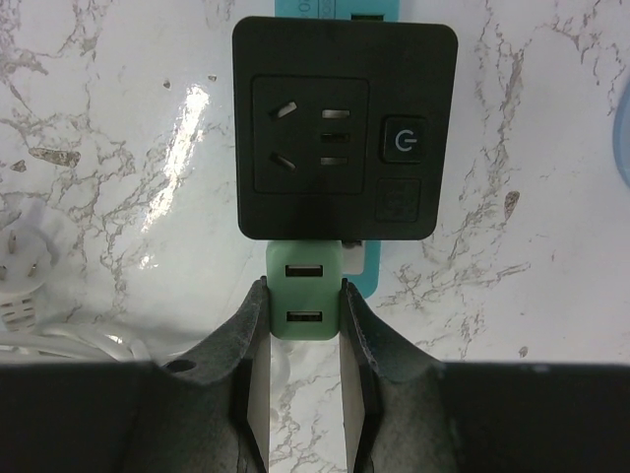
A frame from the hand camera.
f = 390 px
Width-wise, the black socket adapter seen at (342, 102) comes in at 5.7 cm.
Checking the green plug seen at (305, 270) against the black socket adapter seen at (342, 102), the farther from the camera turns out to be the green plug.
